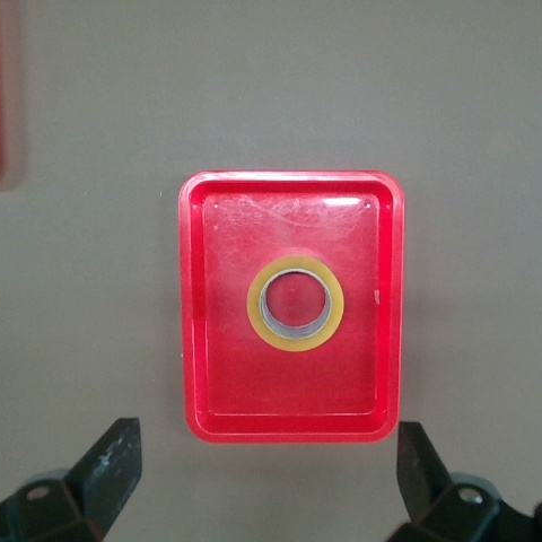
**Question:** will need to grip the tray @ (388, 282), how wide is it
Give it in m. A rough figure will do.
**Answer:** 0.27 m.

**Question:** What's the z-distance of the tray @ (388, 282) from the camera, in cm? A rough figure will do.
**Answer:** 54 cm.

